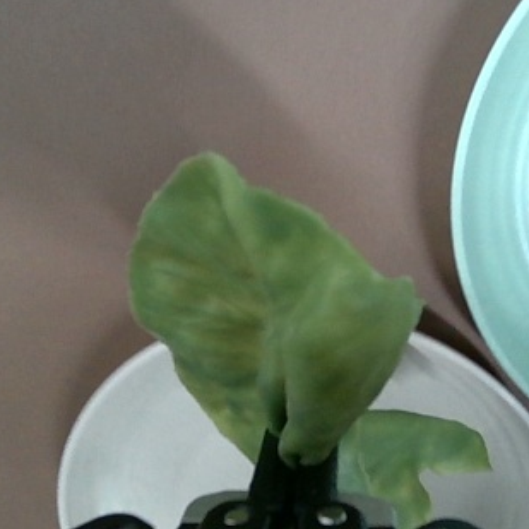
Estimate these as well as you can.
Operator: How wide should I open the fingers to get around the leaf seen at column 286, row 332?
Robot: It measures about 6.3 cm.
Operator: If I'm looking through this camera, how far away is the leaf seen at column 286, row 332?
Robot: Maybe 14.0 cm.
